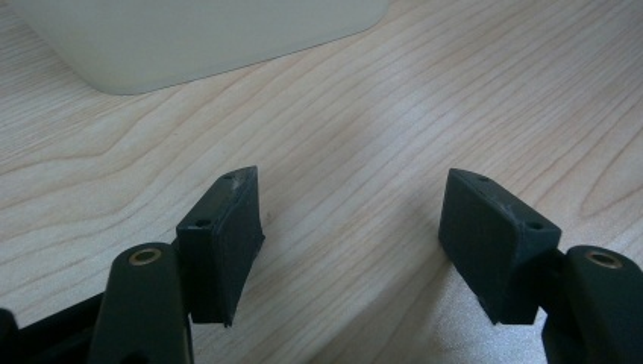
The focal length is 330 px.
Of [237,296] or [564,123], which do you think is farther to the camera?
[564,123]

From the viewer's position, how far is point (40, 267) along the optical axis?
10.3 cm

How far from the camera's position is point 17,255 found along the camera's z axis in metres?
0.10

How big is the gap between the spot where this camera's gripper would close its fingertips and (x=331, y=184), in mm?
9

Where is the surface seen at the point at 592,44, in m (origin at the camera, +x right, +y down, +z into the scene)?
(0.120, -0.061, 0.145)

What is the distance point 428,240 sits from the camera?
4.20 inches

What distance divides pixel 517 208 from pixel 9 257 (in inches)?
5.78

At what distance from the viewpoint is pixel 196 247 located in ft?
0.21

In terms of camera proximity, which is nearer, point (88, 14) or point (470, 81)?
point (88, 14)

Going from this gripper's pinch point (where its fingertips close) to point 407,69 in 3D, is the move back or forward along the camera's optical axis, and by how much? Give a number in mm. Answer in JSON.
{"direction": "forward", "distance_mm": 25}

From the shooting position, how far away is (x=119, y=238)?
0.11 m

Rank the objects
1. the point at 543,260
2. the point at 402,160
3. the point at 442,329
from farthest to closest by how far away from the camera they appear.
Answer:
the point at 402,160 > the point at 442,329 > the point at 543,260

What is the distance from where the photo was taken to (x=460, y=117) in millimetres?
128

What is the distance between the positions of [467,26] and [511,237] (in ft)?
0.40

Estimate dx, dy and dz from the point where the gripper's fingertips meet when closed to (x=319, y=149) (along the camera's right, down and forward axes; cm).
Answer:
(-1.0, -2.0, 0.8)

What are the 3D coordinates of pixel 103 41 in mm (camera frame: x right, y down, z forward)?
(-72, -46, 108)

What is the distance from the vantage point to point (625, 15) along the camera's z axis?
0.15 m

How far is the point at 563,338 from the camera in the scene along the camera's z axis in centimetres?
6.2

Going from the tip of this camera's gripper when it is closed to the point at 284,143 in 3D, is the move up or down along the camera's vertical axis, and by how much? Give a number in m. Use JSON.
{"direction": "up", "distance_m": 0.022}

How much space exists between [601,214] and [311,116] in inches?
4.20

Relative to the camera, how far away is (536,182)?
0.12 meters

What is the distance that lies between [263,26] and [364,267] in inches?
3.78

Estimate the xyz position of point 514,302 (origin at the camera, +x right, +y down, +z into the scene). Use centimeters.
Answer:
(4.1, 2.5, 6.9)

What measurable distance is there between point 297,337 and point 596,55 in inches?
6.61

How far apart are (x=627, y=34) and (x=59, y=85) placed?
0.25 meters

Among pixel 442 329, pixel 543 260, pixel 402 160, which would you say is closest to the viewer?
pixel 543 260

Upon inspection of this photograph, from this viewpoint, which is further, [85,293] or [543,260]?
[85,293]
